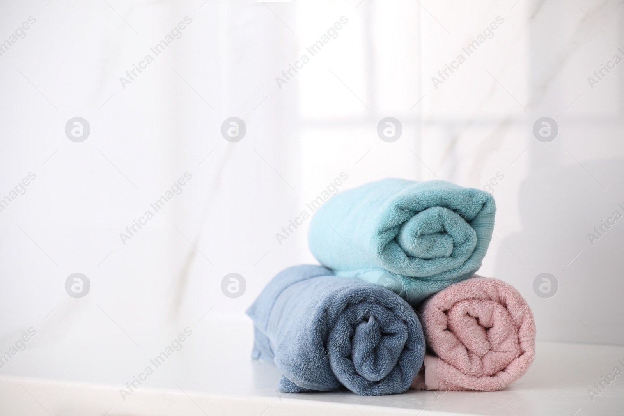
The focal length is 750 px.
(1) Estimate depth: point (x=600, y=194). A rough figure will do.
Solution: Roughly 100 cm.
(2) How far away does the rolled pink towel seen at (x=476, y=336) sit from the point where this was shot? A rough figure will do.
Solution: Approximately 75 cm.
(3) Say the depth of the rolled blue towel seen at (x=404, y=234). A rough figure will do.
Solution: It's about 74 cm away.
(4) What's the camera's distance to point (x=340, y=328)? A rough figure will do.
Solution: I'd estimate 72 cm.
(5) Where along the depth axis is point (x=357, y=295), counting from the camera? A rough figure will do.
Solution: Close to 73 cm.
